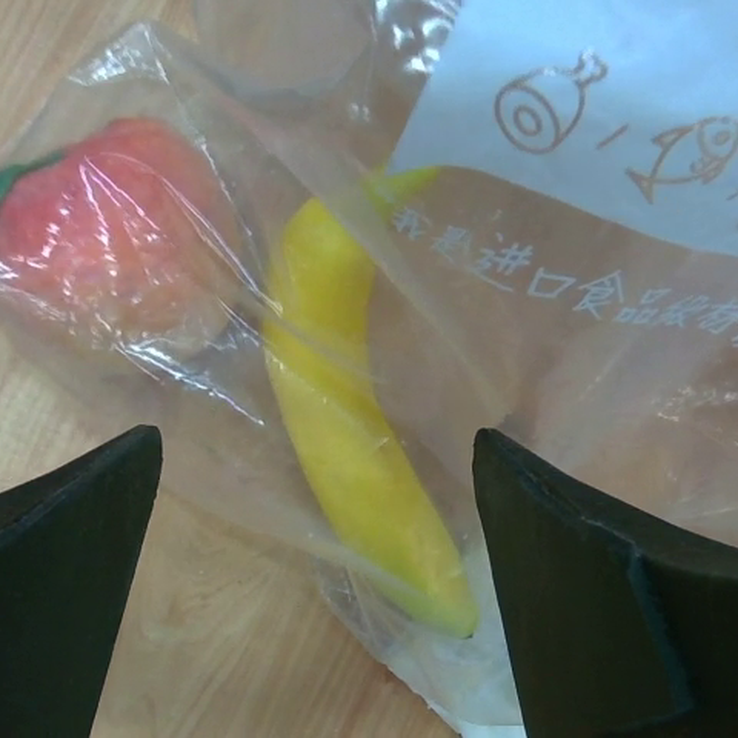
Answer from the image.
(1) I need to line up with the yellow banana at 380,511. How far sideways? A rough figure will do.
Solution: Approximately 2 cm right.
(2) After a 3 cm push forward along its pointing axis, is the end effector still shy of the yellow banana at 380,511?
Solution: No.
